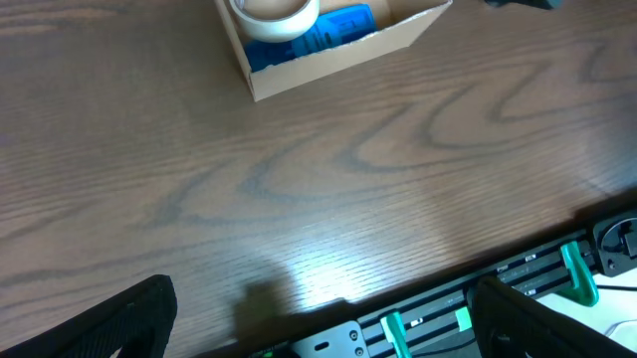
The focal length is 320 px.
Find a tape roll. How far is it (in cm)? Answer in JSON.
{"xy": [282, 30], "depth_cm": 31.1}
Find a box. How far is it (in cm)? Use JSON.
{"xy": [275, 76], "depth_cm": 28.3}
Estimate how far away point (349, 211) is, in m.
0.368
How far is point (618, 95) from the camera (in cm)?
41.6
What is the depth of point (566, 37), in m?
0.407
